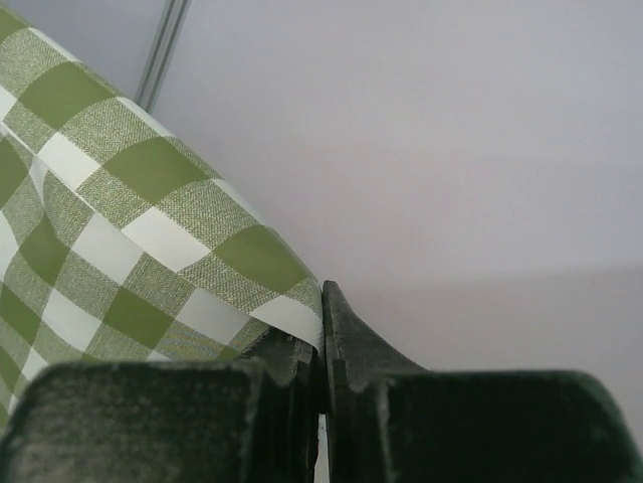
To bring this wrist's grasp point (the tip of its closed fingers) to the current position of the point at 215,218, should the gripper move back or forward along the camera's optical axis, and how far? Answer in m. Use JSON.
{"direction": "back", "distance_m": 0.029}

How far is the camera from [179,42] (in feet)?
2.72

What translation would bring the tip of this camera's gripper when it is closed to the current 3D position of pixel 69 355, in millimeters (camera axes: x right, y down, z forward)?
(-119, 37, 35)

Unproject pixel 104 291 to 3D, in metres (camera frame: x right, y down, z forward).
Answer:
(-0.095, 0.021, 0.168)

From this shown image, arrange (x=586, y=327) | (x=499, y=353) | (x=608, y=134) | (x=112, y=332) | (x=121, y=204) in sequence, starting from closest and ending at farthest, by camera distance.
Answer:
(x=121, y=204)
(x=112, y=332)
(x=608, y=134)
(x=586, y=327)
(x=499, y=353)

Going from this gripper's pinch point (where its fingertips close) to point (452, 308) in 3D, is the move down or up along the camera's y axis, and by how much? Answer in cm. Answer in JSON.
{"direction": "down", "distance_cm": 10.6}

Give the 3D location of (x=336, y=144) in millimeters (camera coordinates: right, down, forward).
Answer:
(21, -181, 734)

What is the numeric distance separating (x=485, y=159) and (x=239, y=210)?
59.4cm

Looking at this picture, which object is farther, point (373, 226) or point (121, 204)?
point (373, 226)

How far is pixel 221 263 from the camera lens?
116 millimetres

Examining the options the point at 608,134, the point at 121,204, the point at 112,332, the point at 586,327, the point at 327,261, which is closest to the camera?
the point at 121,204

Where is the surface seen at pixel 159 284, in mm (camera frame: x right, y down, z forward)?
(-69, 18, 163)

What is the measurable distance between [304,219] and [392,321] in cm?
26.7

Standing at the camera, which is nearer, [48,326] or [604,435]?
[604,435]

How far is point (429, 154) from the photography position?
2.187 ft

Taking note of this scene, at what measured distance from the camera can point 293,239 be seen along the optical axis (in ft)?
2.71

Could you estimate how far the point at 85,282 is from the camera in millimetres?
169

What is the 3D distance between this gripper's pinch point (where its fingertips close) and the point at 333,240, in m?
0.64

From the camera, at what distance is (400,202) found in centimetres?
70.9

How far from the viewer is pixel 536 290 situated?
64.9 centimetres

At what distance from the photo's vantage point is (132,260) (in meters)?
0.16

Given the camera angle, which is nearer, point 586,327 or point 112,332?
point 112,332

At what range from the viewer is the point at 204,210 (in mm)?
121

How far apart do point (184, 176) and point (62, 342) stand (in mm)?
120

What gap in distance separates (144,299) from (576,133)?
24.71 inches

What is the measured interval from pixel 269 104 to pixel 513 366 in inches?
26.36

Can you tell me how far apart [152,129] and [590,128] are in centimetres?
62.7
